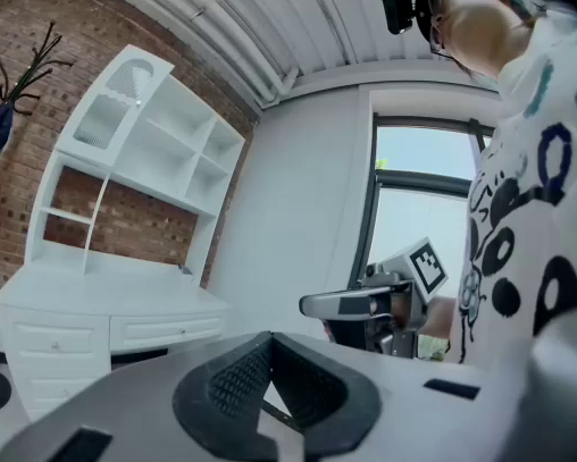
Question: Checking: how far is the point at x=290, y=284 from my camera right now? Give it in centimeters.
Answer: It's roughly 107.0 cm from the lens.

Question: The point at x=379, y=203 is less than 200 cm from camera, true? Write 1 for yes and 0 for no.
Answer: 1

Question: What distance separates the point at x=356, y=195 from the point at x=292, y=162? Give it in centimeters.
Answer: I'd say 59.2 cm.

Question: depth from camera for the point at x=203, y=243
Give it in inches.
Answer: Roughly 43.7 in.

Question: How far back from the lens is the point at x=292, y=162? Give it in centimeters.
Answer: It's about 135.3 cm away.

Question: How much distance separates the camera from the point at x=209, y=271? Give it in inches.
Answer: The point at x=209, y=271 sits about 56.7 in away.

